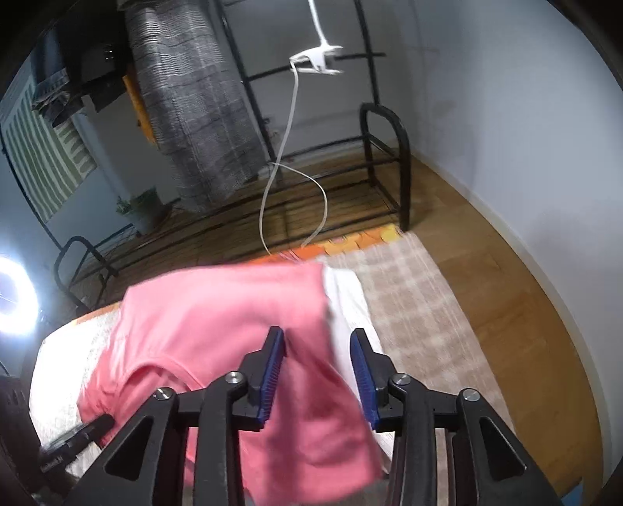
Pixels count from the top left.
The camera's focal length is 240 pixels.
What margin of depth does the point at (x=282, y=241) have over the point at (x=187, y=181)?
Approximately 42.5 centimeters.
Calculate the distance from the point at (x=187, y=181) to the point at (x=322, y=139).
Approximately 90.0 centimeters.
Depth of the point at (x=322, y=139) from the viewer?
Approximately 109.3 centimeters.
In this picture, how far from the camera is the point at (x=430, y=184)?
Approximately 87.4 centimeters.
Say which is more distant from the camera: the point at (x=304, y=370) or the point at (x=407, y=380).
The point at (x=304, y=370).
